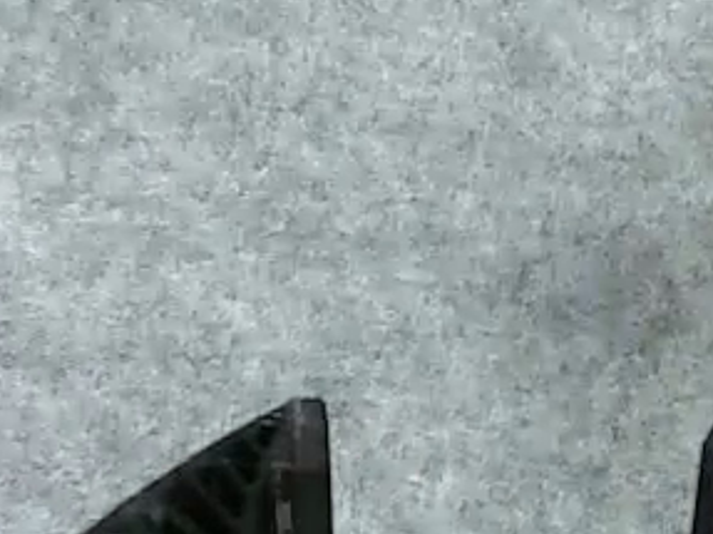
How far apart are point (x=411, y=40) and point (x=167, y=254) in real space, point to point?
0.056 meters
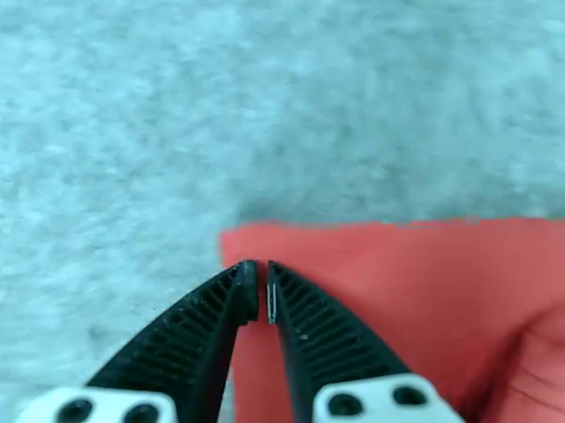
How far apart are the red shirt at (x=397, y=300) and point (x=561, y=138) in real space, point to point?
0.092 meters
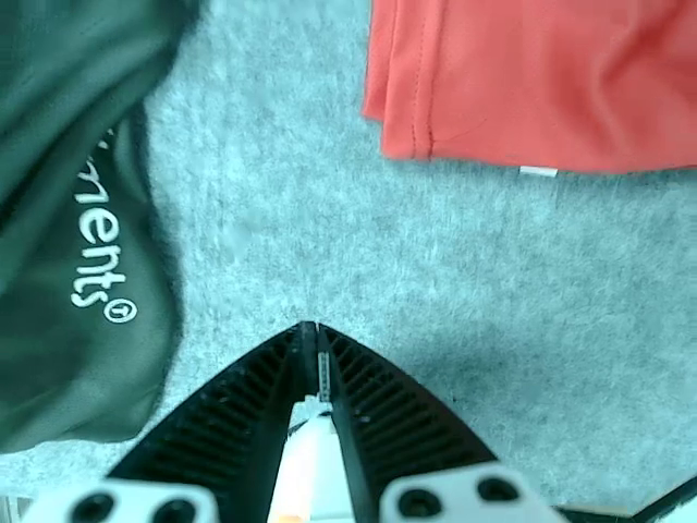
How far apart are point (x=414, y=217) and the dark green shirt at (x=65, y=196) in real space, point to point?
0.131 meters
